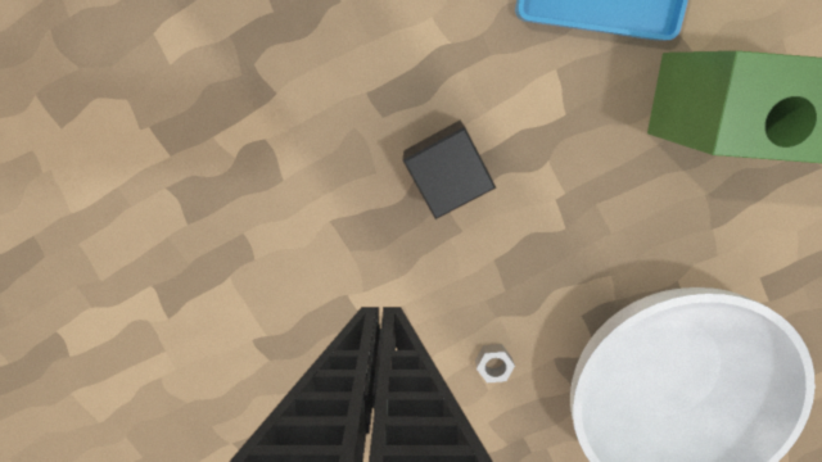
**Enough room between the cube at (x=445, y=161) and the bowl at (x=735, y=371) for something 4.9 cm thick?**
Yes

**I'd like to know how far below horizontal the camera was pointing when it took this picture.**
73 deg

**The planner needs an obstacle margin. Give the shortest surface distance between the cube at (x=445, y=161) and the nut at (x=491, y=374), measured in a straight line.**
9.2 cm

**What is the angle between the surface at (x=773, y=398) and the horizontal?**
59 deg

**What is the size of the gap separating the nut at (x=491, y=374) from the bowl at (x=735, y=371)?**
3.3 cm

